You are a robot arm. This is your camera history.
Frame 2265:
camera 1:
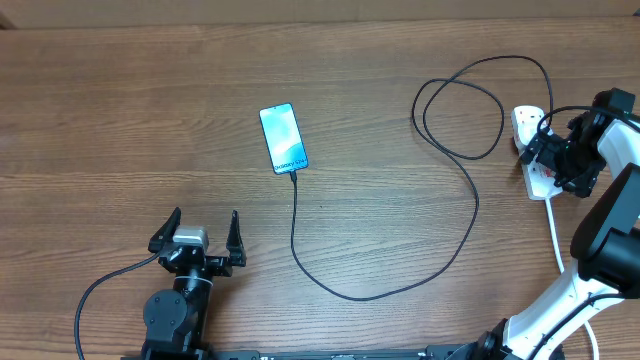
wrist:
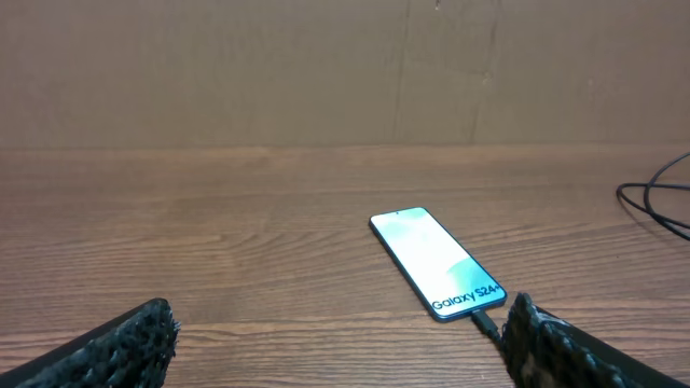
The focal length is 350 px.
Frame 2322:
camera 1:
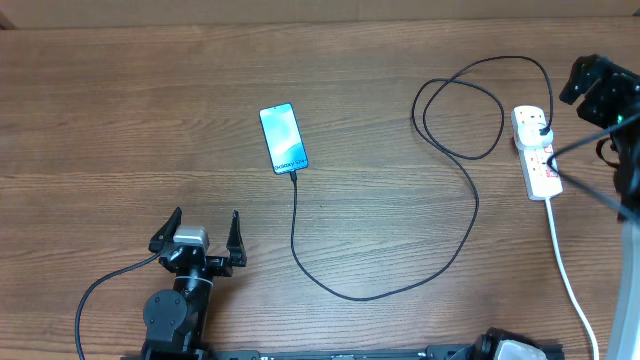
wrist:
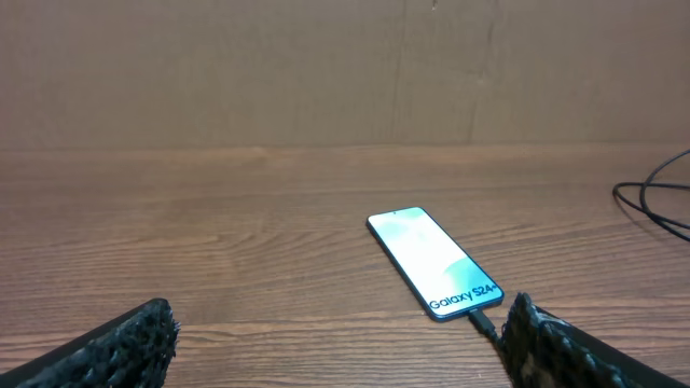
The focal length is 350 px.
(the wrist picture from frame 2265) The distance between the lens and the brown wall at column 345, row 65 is 54.8 cm.
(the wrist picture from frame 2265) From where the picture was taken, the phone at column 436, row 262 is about 34.8 cm away.
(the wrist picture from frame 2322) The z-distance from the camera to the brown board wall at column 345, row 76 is 55.7 cm.
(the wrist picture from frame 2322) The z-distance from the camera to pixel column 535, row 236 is 40.2 cm.
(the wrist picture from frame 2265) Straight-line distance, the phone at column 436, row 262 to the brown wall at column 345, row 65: 34.9 cm.
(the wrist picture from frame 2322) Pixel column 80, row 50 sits 50.5 cm from the camera.
